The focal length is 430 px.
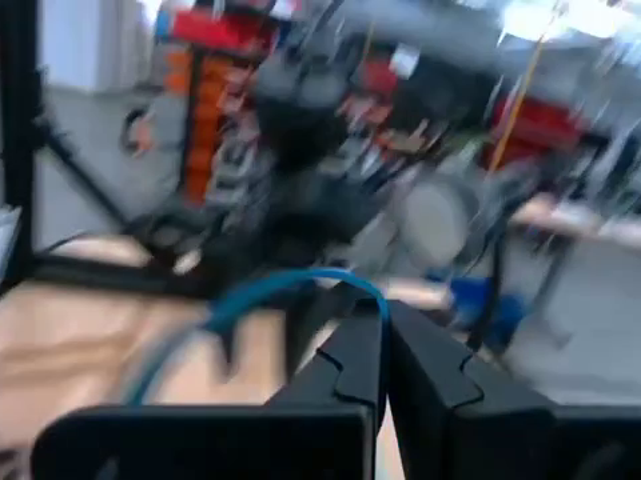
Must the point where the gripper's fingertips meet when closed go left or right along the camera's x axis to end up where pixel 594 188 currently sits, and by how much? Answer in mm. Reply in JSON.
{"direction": "right", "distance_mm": 2124}

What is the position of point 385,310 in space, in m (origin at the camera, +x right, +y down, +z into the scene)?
(0.015, 0.016, 0.098)

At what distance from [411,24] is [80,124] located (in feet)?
9.216

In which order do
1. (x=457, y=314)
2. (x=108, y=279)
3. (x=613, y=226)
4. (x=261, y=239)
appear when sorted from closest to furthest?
(x=261, y=239), (x=108, y=279), (x=457, y=314), (x=613, y=226)

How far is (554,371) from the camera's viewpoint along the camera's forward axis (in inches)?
92.22

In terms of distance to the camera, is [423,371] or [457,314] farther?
[457,314]

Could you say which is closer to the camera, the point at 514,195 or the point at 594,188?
the point at 514,195

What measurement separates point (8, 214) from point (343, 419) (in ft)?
2.224

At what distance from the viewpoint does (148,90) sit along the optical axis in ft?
13.482

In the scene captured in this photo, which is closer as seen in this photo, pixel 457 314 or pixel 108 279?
pixel 108 279

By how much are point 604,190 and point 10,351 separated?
3900 millimetres

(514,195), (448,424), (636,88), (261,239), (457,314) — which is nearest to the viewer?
(448,424)

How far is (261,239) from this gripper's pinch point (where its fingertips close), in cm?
22.4

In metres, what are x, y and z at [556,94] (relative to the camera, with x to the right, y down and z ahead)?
(2.024, -1.255, 3.621)

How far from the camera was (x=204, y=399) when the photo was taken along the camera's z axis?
1.622 ft

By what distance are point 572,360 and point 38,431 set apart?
9.147ft

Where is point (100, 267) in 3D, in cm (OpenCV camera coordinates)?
(-33.3, 4.2, 66.8)

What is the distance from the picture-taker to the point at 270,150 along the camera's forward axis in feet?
1.104

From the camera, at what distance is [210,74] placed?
2.053 metres

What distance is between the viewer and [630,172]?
3.725 metres

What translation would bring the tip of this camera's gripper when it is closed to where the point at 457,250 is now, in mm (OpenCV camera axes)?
(137, -8, 365)

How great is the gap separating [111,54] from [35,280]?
4.038 m

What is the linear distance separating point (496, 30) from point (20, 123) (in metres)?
3.436

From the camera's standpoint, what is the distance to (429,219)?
0.486 meters

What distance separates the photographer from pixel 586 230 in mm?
2423

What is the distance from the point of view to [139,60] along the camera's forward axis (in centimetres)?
400.9

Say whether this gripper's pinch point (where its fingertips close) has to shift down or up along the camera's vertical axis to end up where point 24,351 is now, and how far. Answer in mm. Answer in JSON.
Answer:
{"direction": "down", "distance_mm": 107}
